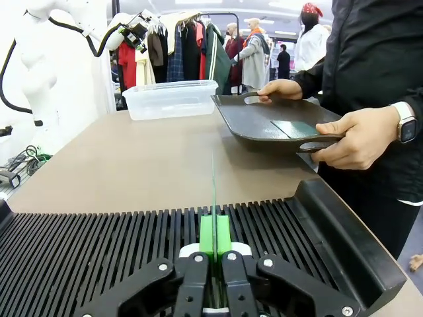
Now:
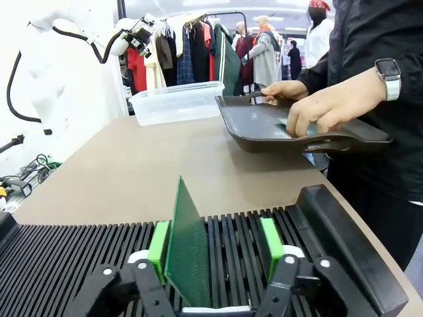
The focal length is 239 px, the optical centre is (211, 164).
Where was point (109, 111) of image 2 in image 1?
[97, 106]
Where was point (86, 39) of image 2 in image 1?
[82, 31]
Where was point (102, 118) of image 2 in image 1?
[90, 113]
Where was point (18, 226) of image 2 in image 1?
[12, 214]
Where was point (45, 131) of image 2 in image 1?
[35, 122]
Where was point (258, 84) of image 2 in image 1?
[245, 86]
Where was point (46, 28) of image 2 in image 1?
[43, 18]
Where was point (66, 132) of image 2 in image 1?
[56, 124]
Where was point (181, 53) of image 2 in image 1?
[172, 51]
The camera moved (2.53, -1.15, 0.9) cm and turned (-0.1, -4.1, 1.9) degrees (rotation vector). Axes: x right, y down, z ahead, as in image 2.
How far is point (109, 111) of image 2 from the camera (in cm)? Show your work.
Match in image 1: (97, 106)
Lens distortion: too large to triangulate
Depth by eye ≈ 189.6 cm
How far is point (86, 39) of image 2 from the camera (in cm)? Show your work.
Match in image 1: (82, 31)
Lens distortion: too large to triangulate
Depth by eye ≈ 83.8 cm
